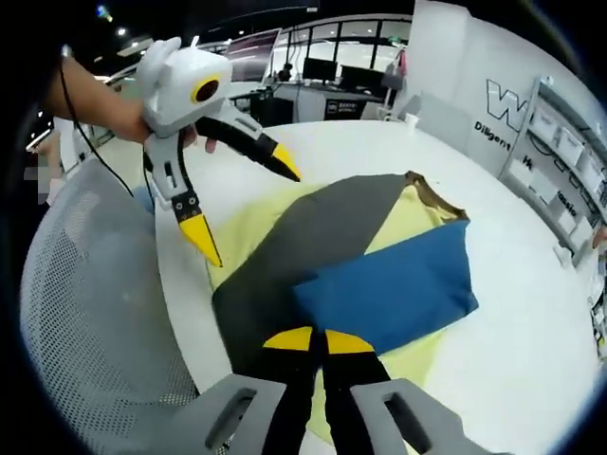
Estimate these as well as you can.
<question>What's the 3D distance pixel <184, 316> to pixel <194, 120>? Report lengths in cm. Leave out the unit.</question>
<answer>19.6</answer>
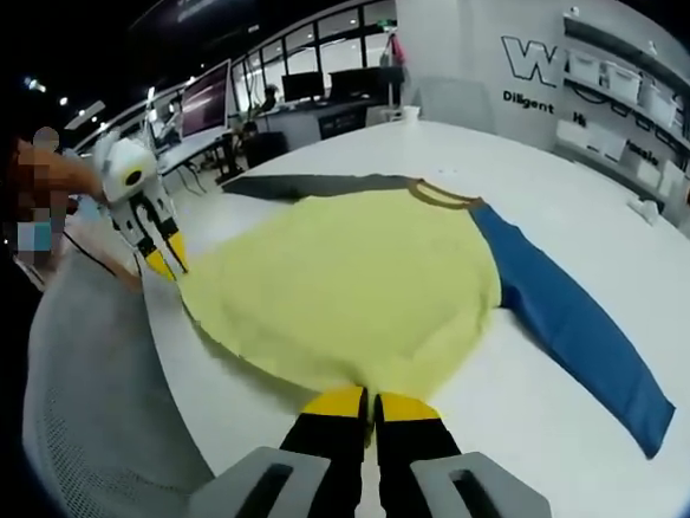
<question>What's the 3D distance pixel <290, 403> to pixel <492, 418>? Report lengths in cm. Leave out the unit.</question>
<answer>16.2</answer>
